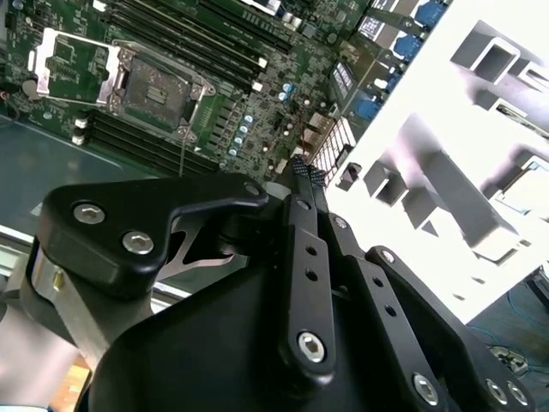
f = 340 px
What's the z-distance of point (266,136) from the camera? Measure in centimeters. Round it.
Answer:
roughly 36 centimeters
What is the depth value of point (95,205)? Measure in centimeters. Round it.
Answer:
roughly 8 centimeters
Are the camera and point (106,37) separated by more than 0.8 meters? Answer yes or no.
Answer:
no
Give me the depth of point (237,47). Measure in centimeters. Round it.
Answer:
roughly 31 centimeters
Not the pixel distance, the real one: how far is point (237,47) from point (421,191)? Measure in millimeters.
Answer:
roughly 260 millimeters
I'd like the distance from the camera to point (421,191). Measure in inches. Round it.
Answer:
roughly 16 inches
